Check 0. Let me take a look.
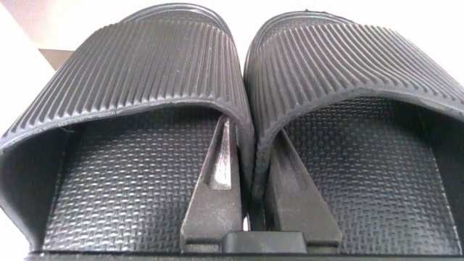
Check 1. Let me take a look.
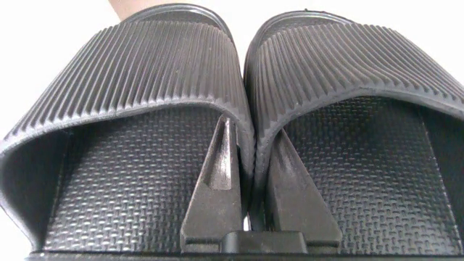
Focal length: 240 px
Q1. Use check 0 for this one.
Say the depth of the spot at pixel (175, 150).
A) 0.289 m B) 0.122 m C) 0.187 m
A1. B) 0.122 m

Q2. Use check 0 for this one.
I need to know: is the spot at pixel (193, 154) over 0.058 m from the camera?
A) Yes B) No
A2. A) Yes

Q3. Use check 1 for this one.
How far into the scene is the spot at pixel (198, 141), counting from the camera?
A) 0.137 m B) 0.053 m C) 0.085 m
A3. A) 0.137 m

